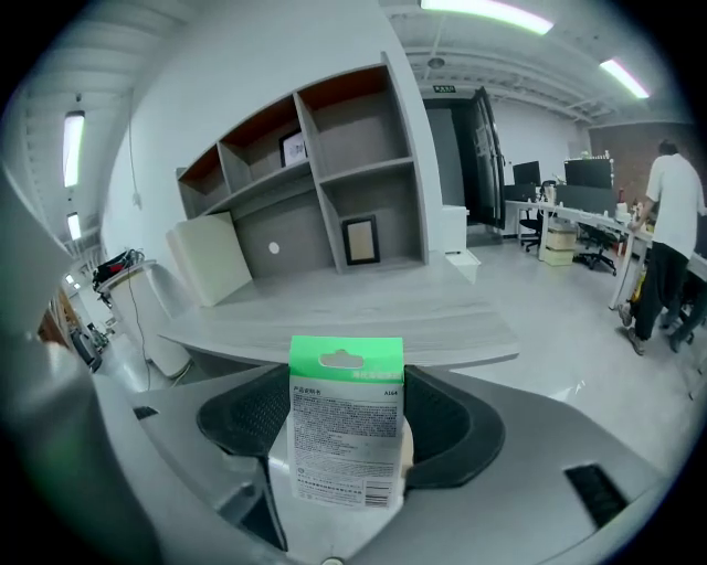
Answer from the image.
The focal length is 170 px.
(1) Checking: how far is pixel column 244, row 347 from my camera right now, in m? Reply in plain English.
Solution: It's roughly 0.282 meters from the lens.
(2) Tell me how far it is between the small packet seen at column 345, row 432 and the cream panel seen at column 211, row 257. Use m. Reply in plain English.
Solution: roughly 0.714 meters
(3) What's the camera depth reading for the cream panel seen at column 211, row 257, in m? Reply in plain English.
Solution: About 0.521 meters from the camera.
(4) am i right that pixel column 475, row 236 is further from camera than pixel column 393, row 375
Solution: yes
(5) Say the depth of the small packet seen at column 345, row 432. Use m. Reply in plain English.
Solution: Estimated at 0.075 meters.
